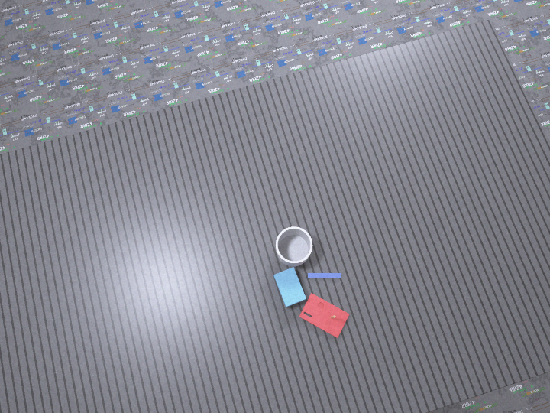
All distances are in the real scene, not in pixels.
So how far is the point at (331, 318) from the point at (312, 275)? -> 11.2 cm
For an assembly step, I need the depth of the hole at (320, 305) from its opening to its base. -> 0.4 cm
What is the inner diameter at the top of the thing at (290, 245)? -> 7.8 cm
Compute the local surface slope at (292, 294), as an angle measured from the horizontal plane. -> 0 degrees
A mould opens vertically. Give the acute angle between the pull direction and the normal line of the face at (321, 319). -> 0 degrees
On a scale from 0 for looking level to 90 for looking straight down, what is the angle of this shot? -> 75 degrees
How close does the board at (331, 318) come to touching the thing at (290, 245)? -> 7.3 cm
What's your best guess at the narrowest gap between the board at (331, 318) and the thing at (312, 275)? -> 3.8 cm
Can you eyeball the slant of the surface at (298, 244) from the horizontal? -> 0 degrees
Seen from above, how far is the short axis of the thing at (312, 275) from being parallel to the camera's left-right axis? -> 89 degrees
